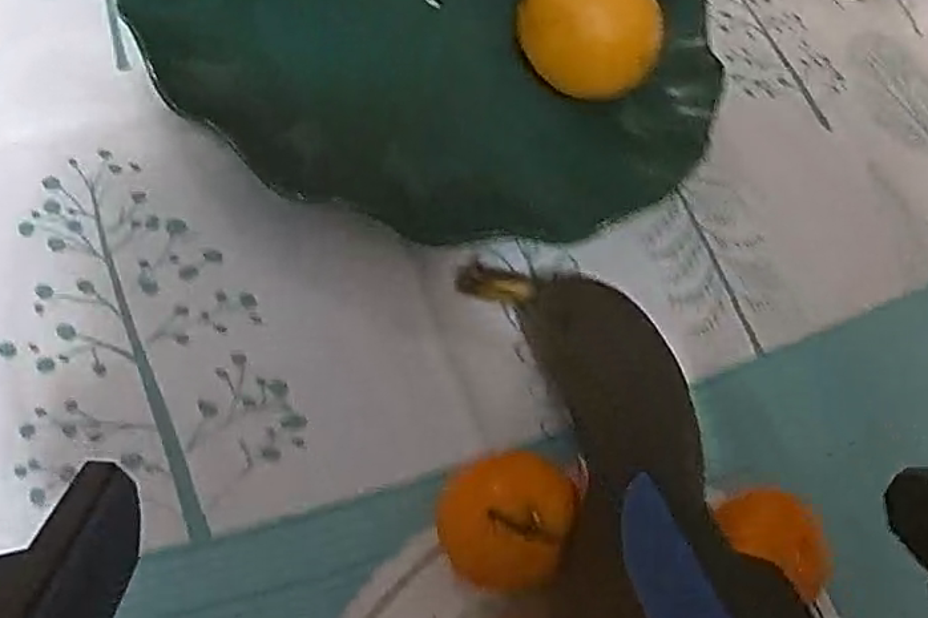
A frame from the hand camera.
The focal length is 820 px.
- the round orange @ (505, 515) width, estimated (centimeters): 4
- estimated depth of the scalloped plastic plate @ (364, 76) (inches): 11
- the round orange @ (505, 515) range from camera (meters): 0.20
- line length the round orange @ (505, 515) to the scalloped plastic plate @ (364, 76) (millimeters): 164
